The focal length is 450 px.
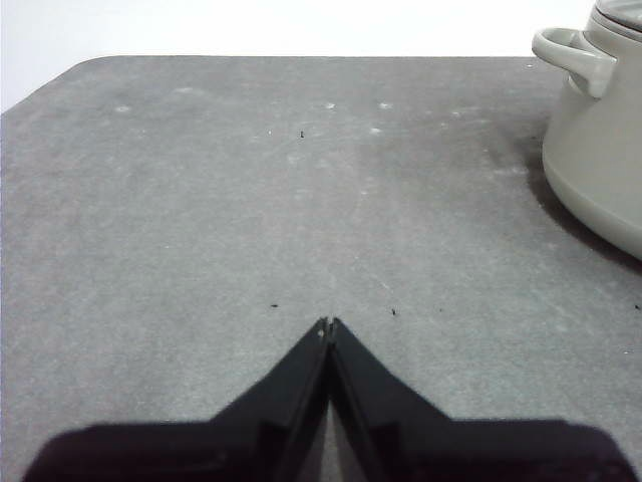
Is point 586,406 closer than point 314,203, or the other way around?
point 586,406

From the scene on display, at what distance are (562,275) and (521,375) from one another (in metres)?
0.09

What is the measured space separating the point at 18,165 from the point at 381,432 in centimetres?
45.1

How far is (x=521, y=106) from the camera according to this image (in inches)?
20.36

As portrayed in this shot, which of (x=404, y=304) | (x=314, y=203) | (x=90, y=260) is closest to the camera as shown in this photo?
(x=404, y=304)

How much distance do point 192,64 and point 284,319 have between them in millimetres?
503

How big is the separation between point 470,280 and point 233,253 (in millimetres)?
156

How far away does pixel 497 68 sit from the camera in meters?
0.63

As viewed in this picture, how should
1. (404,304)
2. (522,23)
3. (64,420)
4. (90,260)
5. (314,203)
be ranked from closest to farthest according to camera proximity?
(64,420) → (404,304) → (90,260) → (314,203) → (522,23)

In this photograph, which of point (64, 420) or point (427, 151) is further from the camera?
point (427, 151)

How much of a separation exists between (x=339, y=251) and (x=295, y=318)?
0.07 metres

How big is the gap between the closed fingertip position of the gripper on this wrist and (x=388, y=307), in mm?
142

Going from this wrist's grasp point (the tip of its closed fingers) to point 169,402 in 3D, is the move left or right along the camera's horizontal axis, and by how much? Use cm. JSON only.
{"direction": "left", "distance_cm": 7.6}

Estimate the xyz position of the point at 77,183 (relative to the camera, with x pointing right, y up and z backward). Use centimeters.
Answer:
(-20.7, 4.8, -37.8)

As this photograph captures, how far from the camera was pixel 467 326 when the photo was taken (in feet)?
0.85

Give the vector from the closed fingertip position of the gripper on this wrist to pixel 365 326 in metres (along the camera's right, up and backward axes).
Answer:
(0.021, -0.021, -0.124)

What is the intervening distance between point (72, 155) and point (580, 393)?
435 millimetres

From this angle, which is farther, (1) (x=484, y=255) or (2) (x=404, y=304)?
(1) (x=484, y=255)

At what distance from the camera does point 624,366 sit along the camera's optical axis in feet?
0.78

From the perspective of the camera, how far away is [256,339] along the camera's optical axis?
0.817 ft

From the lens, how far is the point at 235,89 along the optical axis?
1.833ft

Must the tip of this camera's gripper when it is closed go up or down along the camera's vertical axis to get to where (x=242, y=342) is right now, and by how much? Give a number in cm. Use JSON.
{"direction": "down", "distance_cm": 2.8}

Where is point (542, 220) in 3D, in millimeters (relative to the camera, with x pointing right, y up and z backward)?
(159, 16, -342)

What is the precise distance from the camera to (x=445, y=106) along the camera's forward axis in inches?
20.44

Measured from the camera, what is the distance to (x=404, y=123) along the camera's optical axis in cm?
48.2

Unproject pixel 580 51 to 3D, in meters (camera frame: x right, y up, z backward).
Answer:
(0.149, 0.113, -0.272)

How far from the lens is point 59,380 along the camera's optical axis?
0.23 metres
